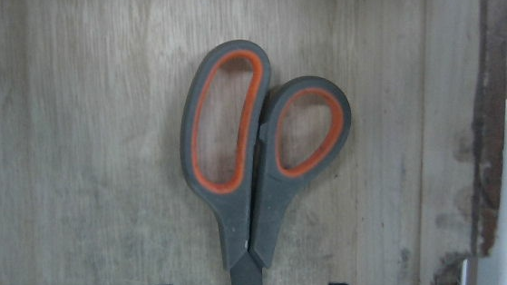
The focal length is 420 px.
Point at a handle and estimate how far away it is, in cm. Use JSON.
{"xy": [228, 197], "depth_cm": 19.3}
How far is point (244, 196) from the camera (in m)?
0.19
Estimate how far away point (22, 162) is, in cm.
18.3
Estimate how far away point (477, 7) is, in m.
0.14
